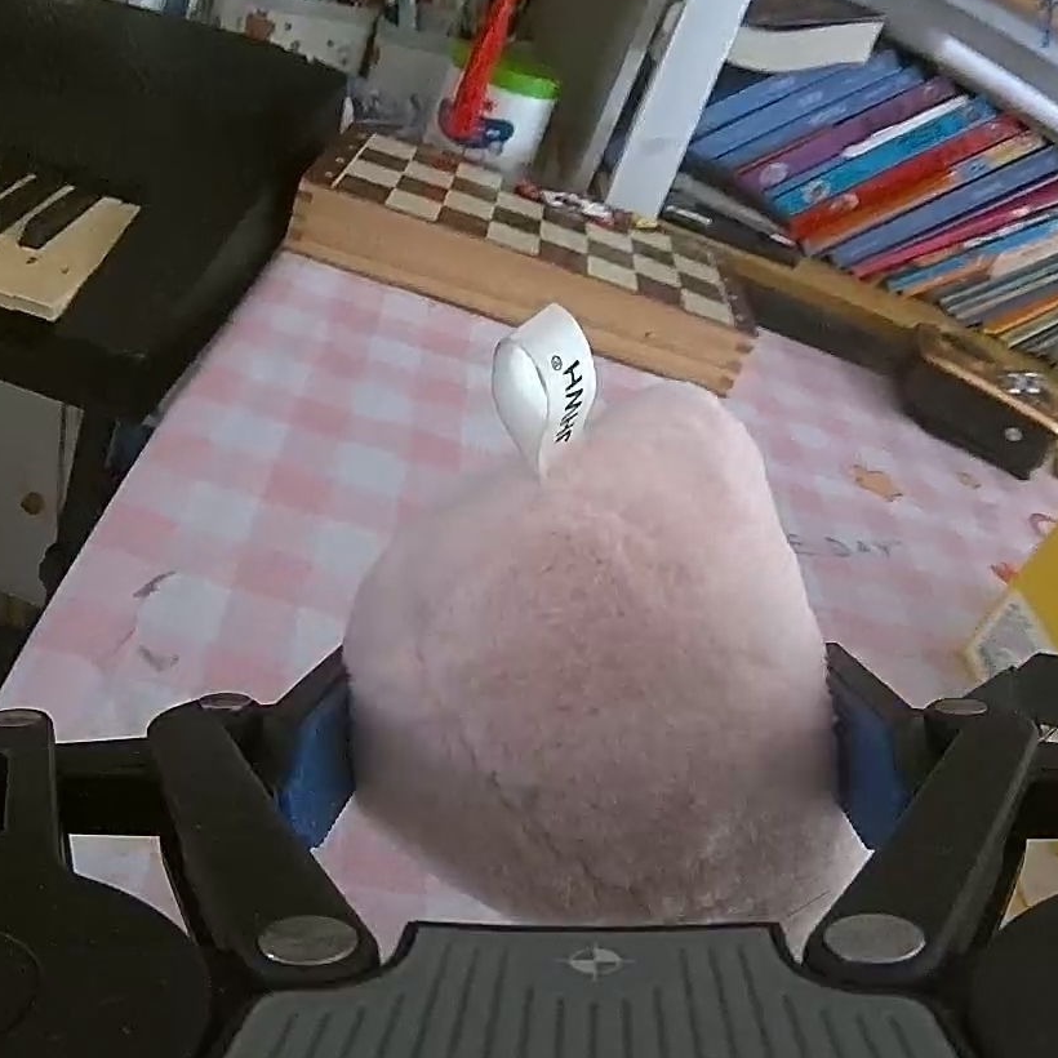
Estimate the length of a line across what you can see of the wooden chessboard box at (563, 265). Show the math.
Physical size ~ 27.6 cm
Endpoints: (305, 179), (754, 330)
Size in the image = sqrt((754 - 305)**2 + (330 - 179)**2) = 474 px
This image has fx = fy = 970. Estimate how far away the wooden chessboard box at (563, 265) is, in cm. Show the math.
Depth = focal length * physical size / size in the image = 970 * 27.6 / 474 = 56.5 cm
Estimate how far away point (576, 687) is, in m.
0.114
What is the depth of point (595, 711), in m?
0.114
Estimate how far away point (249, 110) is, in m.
0.551
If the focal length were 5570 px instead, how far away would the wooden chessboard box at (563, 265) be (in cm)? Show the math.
Depth = focal length * physical size / size in the image = 5570 * 27.6 / 474 = 324.3 cm
